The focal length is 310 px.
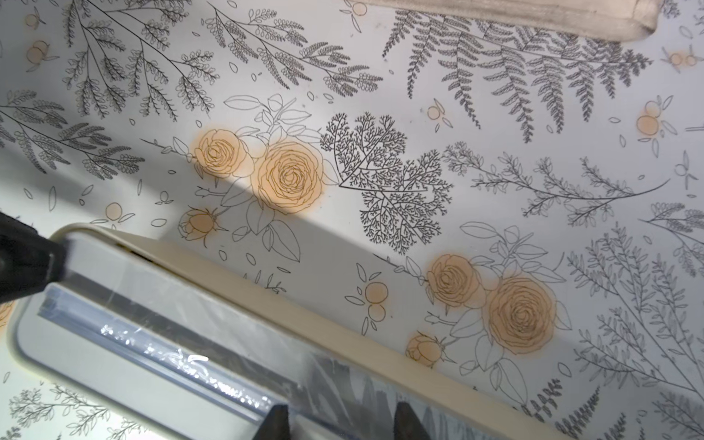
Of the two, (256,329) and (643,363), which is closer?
(256,329)

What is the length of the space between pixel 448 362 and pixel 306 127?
148 millimetres

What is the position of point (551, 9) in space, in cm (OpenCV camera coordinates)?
(11.7, -11.5, 19.9)

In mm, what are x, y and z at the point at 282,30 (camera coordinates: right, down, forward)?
(-43, -105, 193)

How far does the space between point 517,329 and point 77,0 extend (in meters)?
0.32

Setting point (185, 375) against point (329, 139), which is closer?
point (185, 375)

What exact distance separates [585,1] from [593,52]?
27 mm

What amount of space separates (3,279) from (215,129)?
0.380ft

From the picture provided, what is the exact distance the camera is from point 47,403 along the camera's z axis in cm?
14.9

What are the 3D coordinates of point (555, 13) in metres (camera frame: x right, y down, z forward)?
(0.120, -0.114, 0.200)

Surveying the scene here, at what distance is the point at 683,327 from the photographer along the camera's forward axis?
18.0 cm

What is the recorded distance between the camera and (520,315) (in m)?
0.17

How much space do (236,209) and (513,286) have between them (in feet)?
0.53

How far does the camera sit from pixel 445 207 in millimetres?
182

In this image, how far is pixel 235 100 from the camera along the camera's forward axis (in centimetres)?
18.4

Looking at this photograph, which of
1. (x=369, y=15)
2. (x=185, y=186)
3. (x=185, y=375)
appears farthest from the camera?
(x=369, y=15)

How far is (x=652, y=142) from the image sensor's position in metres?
0.20

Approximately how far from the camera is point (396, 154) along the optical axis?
0.18 m

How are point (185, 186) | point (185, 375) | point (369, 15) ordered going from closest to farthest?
point (185, 375) → point (185, 186) → point (369, 15)

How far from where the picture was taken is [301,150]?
18.1cm

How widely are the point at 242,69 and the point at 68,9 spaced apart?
0.364 feet

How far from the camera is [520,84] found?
197 millimetres

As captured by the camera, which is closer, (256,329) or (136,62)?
(256,329)
